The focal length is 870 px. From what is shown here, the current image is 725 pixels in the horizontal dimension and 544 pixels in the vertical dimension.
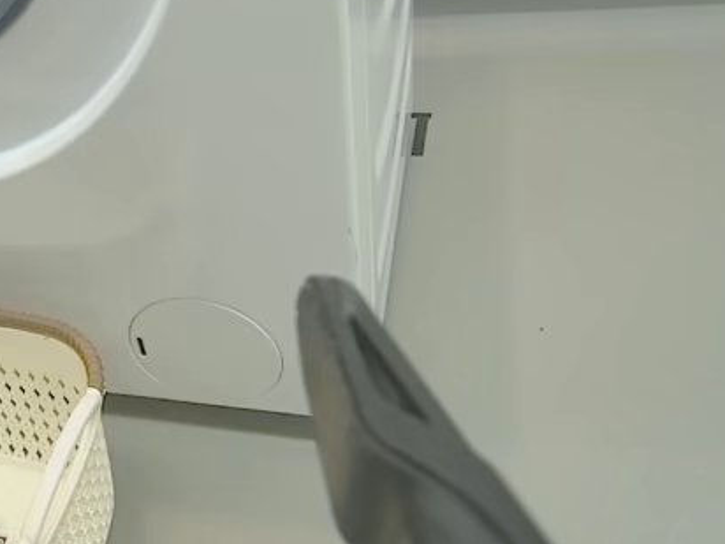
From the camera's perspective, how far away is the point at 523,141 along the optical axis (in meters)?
0.926

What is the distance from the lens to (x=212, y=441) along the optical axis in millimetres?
648

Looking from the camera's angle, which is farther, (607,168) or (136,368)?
(607,168)

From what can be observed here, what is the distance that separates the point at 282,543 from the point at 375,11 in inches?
13.47

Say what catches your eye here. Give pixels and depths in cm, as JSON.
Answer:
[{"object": "machine", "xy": [236, 94], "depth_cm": 44.6}]

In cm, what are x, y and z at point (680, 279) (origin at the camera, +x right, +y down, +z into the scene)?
(24.0, 0.3, 77.4)

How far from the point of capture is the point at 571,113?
96.1 centimetres

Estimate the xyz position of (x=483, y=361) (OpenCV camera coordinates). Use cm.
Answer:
(8.4, 6.6, 70.7)

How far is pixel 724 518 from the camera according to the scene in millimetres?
611

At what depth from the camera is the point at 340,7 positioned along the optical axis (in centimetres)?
41.0

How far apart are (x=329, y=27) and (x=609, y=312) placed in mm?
412

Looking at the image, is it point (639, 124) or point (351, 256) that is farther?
point (639, 124)

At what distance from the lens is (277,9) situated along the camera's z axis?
1.349 feet

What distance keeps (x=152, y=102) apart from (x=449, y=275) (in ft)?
1.262

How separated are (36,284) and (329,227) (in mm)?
217

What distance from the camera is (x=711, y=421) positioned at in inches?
26.25

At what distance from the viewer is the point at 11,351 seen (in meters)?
0.563

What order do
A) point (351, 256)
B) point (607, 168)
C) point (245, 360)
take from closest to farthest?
point (351, 256) → point (245, 360) → point (607, 168)
